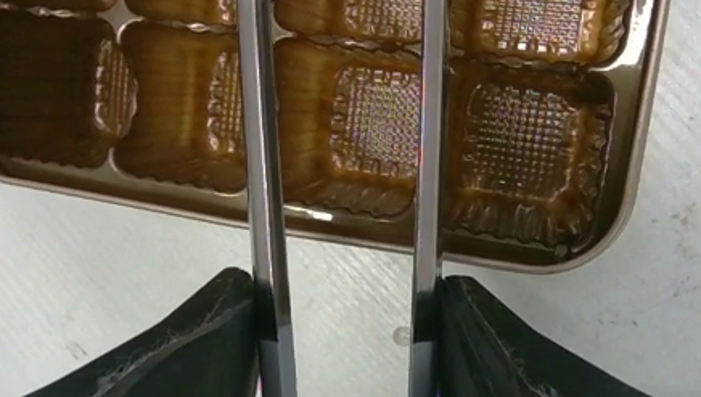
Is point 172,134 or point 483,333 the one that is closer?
point 483,333

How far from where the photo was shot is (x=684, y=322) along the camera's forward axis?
207 millimetres

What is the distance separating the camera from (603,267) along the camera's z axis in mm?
212

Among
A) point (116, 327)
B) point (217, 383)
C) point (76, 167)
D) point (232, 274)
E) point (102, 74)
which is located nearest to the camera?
point (217, 383)

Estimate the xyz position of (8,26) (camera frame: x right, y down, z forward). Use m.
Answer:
(-0.099, -0.050, 0.202)

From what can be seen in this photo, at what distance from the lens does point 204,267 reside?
0.247 m

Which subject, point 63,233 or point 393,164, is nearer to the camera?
point 393,164

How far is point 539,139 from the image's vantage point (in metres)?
0.204

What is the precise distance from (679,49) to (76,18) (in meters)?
0.178

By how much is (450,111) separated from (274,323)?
0.343 feet

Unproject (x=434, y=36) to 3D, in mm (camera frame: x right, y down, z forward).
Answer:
(18, -35, 150)

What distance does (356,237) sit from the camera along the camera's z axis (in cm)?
17.5

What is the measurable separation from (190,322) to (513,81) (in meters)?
0.130

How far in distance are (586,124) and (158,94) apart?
126 millimetres

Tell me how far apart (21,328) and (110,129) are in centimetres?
9.3

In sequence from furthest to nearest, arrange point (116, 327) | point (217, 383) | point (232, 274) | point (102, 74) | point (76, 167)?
point (116, 327)
point (102, 74)
point (76, 167)
point (232, 274)
point (217, 383)

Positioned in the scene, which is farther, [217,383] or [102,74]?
[102,74]

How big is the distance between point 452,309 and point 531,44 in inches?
4.31

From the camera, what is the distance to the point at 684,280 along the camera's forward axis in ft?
0.676

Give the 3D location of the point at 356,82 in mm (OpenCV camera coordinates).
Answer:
(2, -35, 211)

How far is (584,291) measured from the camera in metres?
0.214

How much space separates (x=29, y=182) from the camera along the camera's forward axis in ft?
0.628

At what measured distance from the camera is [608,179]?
0.157m
